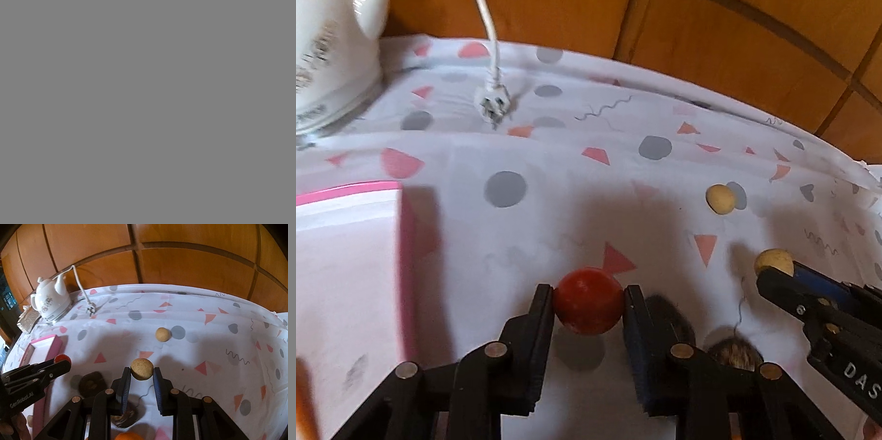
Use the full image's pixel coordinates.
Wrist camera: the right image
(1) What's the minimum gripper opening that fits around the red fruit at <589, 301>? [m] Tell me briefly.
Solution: A gripper closing on the red fruit at <589, 301> needs an opening of about 0.027 metres.
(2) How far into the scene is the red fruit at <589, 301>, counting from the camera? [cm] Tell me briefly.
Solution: The distance from the camera to the red fruit at <589, 301> is 11.1 centimetres.
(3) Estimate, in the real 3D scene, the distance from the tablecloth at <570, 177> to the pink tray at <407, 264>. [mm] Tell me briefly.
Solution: From the tablecloth at <570, 177> to the pink tray at <407, 264> it is 134 millimetres.
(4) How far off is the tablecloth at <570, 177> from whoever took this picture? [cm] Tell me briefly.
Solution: The tablecloth at <570, 177> has a depth from the camera of 22.8 centimetres.
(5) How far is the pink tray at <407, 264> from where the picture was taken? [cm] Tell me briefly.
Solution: In camera coordinates, the pink tray at <407, 264> has a depth of 14.9 centimetres.
